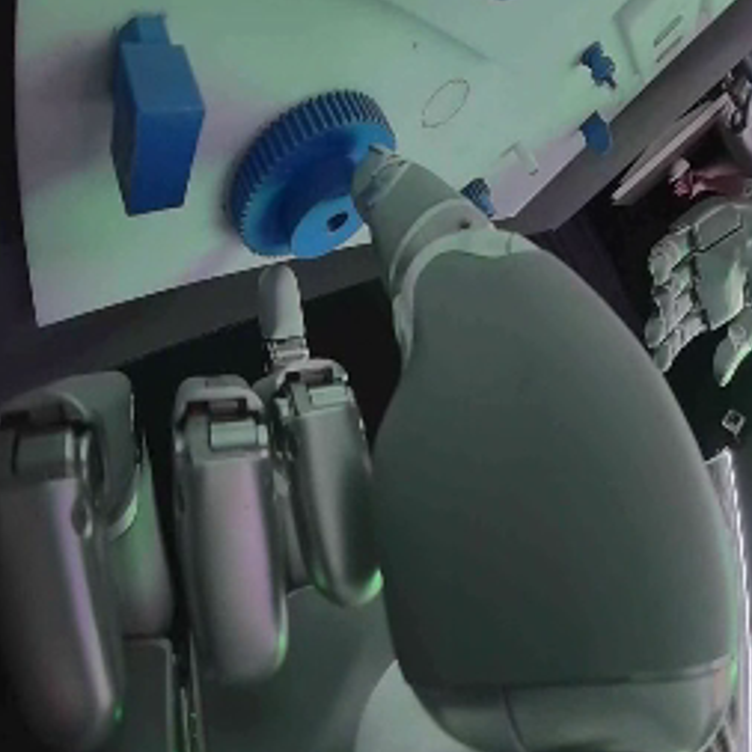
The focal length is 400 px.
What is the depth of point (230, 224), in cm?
13.7
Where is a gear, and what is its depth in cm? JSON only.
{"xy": [307, 176], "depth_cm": 11.6}
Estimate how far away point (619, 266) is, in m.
2.409
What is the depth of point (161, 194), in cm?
6.7
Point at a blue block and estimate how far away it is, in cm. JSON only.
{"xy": [150, 111], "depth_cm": 5.3}
